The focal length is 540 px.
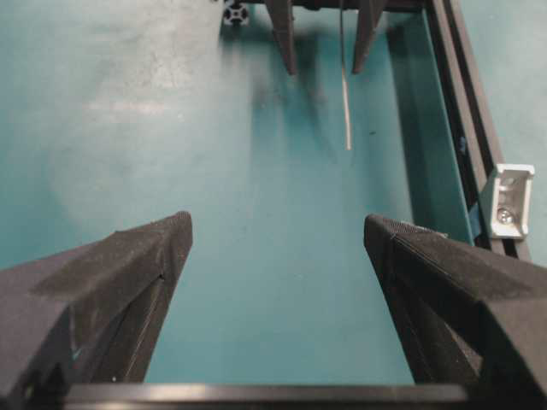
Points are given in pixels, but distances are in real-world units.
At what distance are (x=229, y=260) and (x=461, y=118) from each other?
0.165 m

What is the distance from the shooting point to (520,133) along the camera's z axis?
14.73 inches

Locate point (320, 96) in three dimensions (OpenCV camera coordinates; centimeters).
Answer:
(4.0, -7.5, 39.1)

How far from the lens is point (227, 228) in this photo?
1.060ft

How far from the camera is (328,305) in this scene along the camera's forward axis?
295 mm

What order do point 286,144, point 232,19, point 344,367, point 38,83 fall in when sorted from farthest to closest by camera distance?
point 232,19, point 38,83, point 286,144, point 344,367

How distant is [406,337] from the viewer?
132mm

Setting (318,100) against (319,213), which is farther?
(318,100)

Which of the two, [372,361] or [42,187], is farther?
[42,187]

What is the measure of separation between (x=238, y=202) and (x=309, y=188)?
0.046 meters

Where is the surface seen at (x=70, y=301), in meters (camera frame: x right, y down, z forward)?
(-0.032, 0.017, 0.090)

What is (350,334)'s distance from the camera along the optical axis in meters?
0.285

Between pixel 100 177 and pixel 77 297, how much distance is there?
0.264 meters

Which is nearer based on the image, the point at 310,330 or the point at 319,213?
the point at 310,330

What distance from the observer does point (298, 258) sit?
1.023 ft

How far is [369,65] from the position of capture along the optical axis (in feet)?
1.352

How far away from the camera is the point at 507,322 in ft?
0.293

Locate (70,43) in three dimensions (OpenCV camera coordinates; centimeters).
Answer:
(-15.1, -12.3, 42.3)

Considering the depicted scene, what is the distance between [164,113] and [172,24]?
10.2 centimetres

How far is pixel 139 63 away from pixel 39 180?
4.86 inches

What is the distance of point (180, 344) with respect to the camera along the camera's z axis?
28.1 cm

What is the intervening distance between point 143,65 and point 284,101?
4.39 inches

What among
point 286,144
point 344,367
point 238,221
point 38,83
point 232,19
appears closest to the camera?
point 344,367
